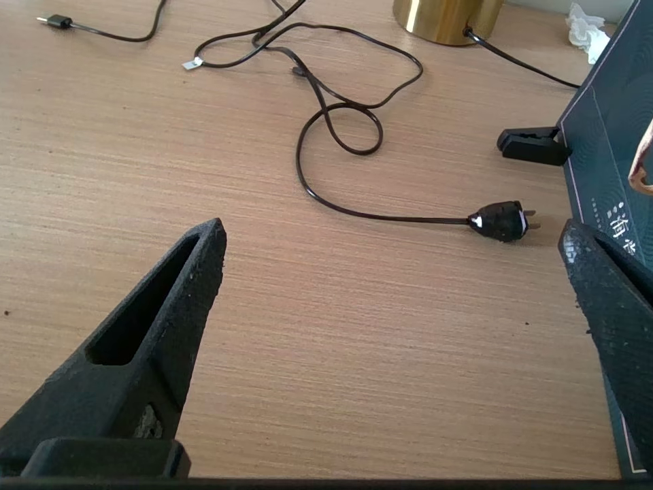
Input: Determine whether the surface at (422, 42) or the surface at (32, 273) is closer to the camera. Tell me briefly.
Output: The surface at (32, 273) is closer to the camera.
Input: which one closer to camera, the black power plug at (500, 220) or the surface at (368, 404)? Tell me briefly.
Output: Should be the surface at (368, 404).
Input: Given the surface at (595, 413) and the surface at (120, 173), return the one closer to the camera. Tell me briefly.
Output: Going with the surface at (595, 413).
